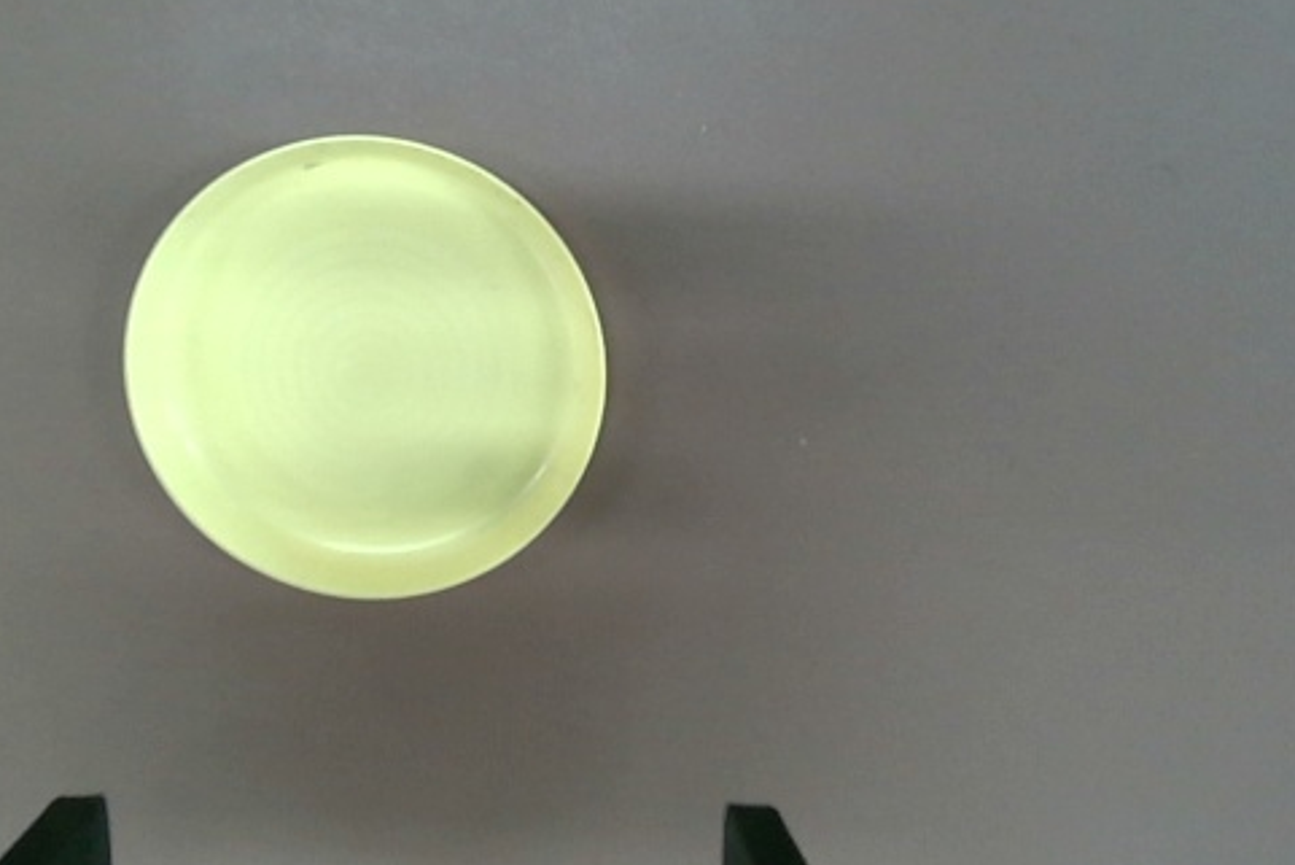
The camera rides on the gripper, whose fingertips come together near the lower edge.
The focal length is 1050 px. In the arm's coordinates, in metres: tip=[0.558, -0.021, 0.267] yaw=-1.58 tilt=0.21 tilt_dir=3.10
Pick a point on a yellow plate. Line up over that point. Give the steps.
Yellow plate: pixel (364, 359)
Going straight down, the gripper lands at: (463, 384)
Error right in the picture ≈ -0.039 m
Error up in the picture ≈ 0.011 m
Picture right, in the arm's axes = (cos(yaw), sin(yaw)) = (cos(-1.58), sin(-1.58)) = (-0.009, -1.000)
Picture up, in the arm's axes = (-sin(yaw), cos(yaw)) = (1.000, -0.009)
Move = error right × picture right + error up × picture up = -0.039 × (-0.009, -1.000) + 0.011 × (1.000, -0.009) = (0.011, 0.039) m
Goal = tip + move = (0.558, -0.021) + (0.011, 0.039) = (0.569, 0.018) m
Distance to move = √(0.011² + 0.039²) = 0.041 m
Lined up before the move (within 0.02 m)? 0.041 ≥ 0.02, so no
